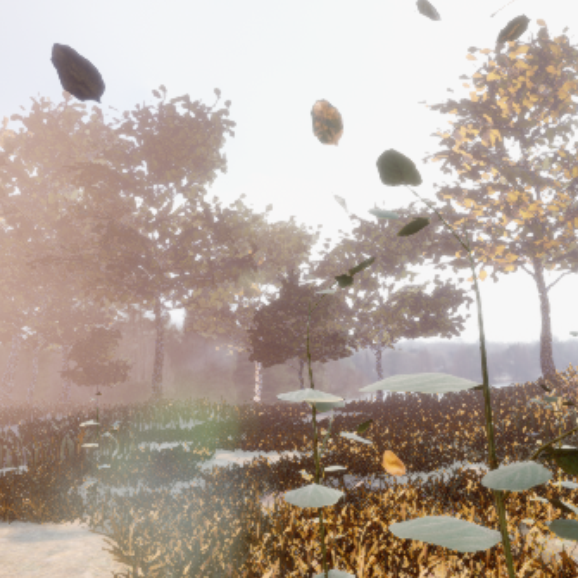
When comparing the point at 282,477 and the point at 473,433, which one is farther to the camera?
the point at 473,433

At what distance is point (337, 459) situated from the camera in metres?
14.5

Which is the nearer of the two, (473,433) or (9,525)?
(9,525)

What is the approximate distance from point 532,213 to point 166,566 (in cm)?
5035

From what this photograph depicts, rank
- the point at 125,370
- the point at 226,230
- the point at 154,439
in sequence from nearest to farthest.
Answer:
the point at 154,439, the point at 226,230, the point at 125,370

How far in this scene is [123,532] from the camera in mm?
8555

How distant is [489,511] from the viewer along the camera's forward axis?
30.2ft

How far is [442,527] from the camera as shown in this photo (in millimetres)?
2350

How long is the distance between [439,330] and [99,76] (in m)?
50.4

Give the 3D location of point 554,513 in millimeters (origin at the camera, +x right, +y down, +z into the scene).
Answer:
(3902, 3368, 8493)

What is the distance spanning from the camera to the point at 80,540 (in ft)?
28.2

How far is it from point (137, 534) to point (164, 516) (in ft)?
5.01

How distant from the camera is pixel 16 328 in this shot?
6080cm

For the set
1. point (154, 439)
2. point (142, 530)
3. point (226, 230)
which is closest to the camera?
point (142, 530)

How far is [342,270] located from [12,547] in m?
46.1

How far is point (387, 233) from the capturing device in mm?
55802

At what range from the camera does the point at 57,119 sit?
6200 cm

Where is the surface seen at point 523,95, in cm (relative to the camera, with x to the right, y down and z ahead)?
(1970, -1633, 5014)

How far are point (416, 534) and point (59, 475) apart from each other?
526 inches

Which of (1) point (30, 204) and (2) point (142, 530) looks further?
(1) point (30, 204)

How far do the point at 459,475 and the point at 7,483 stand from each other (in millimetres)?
10183

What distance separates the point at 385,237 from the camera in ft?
176

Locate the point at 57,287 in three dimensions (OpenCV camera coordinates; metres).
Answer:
(-25.52, -0.07, 58.37)
